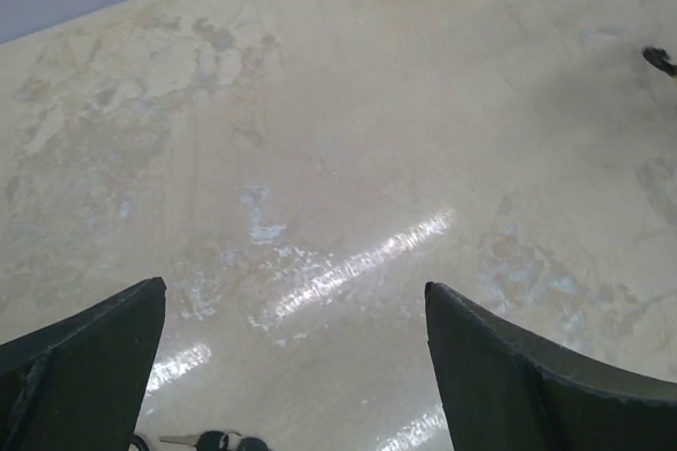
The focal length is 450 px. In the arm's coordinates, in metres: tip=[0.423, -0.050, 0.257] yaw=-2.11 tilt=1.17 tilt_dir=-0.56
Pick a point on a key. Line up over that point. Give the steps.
Key: pixel (212, 444)
Going straight down, the gripper lands at: (284, 341)
Offset right in the picture ≈ -0.053 m
Offset up in the picture ≈ -0.077 m
Picture right, in the arm's axes = (cos(yaw), sin(yaw)) = (cos(-2.11), sin(-2.11)) = (-0.513, -0.858)
Picture up, in the arm's axes = (-sin(yaw), cos(yaw)) = (0.858, -0.513)
Move = offset right * picture right + offset up * picture up = -0.053 * (-0.513, -0.858) + (-0.077) * (0.858, -0.513) = (-0.039, 0.085) m
New position = tip + move = (0.423, -0.050) + (-0.039, 0.085) = (0.384, 0.035) m
Length of the move = sqrt((-0.039)^2 + 0.085^2) = 0.094 m
Lined up before the move (within 0.02 m)? 0.094 >= 0.02, so no
